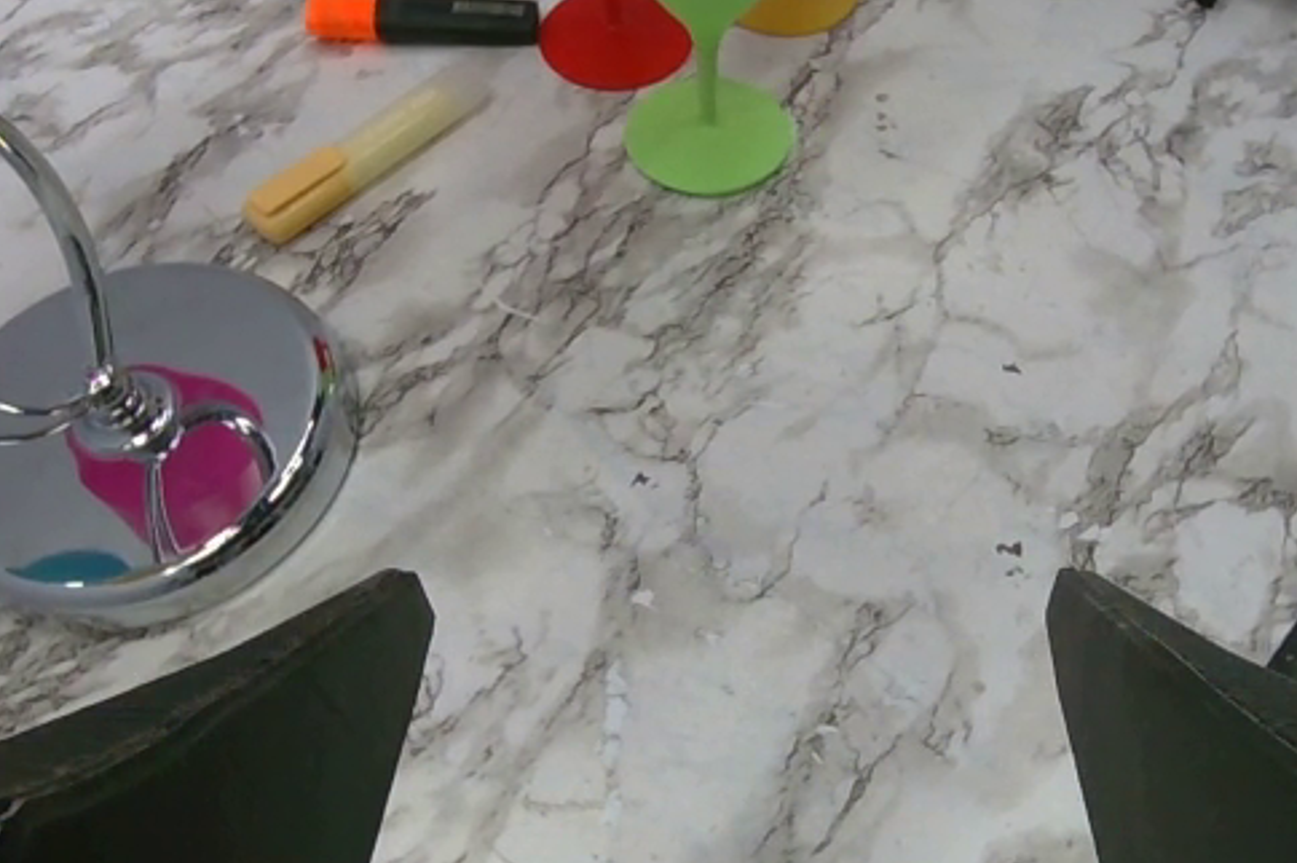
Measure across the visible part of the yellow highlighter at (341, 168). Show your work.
Actual size ≈ 12.0 cm
Opposite edges: (255, 227), (478, 78)
Size in the image = sqrt((478 - 255)^2 + (227 - 78)^2) = 268 px
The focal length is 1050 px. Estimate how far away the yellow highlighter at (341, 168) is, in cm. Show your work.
Distance from the camera = focal length * actual size / size in the image = 1050 * 12.0 / 268 = 47.0 cm
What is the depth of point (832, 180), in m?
0.47
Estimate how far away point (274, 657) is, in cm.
10.7
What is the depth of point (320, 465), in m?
0.37
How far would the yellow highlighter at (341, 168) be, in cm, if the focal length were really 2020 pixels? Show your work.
Distance from the camera = focal length * actual size / size in the image = 2020 * 12.0 / 268 = 90.4 cm
